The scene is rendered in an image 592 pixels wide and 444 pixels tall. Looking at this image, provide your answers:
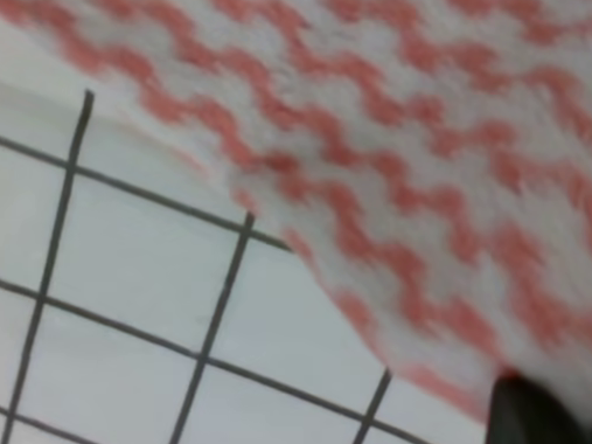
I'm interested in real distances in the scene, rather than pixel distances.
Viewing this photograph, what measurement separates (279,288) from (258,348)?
1.8 cm

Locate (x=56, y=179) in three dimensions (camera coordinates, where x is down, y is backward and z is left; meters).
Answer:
(-0.011, -0.178, 0.061)

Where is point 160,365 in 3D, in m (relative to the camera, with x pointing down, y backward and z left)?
(0.038, -0.187, 0.036)

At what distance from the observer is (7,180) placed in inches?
7.09

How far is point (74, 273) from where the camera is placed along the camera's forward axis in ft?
0.603

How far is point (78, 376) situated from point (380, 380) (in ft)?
0.266

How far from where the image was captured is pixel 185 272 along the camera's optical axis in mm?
180

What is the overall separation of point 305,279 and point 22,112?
3.22 inches

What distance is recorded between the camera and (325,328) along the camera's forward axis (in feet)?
0.588

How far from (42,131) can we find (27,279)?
4.0cm

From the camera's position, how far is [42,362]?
19.0 centimetres

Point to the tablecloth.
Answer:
(395, 179)

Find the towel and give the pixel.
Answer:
(418, 144)

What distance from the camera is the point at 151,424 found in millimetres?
191

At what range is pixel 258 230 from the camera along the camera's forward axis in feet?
0.569

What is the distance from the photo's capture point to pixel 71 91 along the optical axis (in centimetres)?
17.1
